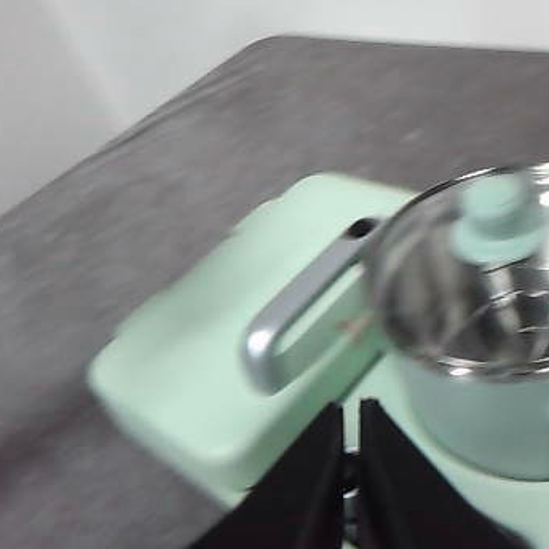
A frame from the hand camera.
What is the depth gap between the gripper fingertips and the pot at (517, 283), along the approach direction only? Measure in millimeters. 265 mm
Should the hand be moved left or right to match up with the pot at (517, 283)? right
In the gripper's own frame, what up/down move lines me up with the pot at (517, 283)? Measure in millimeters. down 89 mm
